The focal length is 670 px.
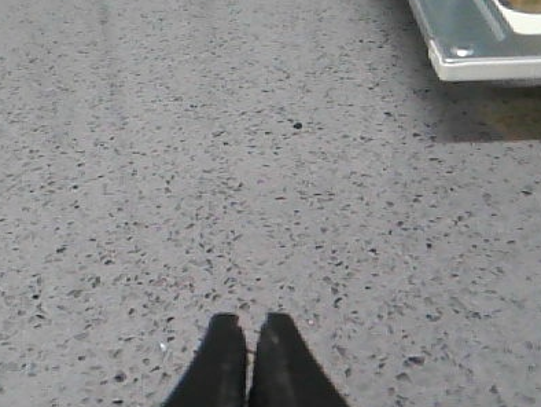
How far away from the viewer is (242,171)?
23.8 cm

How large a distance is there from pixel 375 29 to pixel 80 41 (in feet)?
0.482

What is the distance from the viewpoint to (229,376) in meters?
0.091

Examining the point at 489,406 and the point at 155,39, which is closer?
the point at 489,406

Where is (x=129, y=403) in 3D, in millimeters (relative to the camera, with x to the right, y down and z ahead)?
(-34, 47, 163)

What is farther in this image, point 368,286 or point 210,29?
point 210,29

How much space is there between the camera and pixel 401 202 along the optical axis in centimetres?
22.1

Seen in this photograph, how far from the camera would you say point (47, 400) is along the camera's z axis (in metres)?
0.165

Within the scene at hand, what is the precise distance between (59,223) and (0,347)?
0.165 ft

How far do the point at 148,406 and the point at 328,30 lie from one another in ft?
0.732

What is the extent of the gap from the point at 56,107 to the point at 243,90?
0.079 metres

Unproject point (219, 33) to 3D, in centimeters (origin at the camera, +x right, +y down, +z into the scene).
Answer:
(-2.6, -8.5, 33.5)

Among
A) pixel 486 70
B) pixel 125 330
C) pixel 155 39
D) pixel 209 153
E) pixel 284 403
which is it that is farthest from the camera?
pixel 155 39

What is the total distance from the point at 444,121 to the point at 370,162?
0.041 metres

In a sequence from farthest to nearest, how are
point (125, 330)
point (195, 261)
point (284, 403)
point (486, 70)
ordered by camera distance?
point (486, 70), point (195, 261), point (125, 330), point (284, 403)

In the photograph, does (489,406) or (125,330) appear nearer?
(489,406)

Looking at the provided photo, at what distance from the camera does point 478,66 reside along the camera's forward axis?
0.223 m

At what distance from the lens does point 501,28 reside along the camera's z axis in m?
0.241

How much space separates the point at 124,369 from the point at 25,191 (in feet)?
0.297

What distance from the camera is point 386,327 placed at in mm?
179

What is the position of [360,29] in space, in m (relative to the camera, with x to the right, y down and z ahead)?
(0.044, -0.086, 0.333)

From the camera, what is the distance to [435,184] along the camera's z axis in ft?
0.748

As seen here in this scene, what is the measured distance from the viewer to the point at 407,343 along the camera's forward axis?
0.576ft
